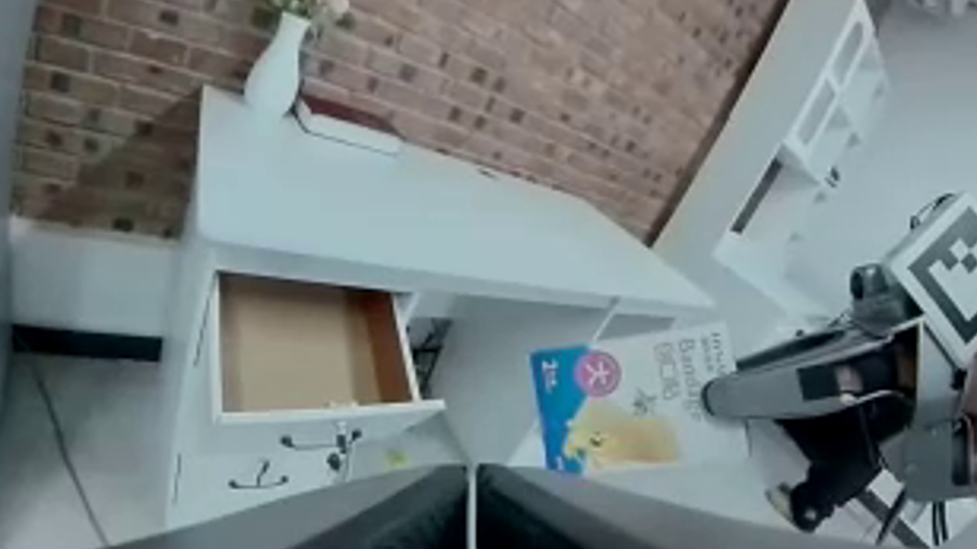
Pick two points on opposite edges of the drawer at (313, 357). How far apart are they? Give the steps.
Real span ≈ 31.3 cm
Endpoints: (208, 365), (407, 351)
Apparent span = √((407 − 208)² + (365 − 351)²) = 199 px
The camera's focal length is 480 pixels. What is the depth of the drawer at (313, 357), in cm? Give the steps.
Depth = focal length × real span / apparent span = 480 × 31.3 / 199 = 75.5 cm
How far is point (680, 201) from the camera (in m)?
2.130
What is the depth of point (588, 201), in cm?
187.7
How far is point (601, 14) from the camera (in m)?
1.417
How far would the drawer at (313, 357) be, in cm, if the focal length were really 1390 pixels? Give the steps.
Depth = focal length × real span / apparent span = 1390 × 31.3 / 199 = 218.6 cm
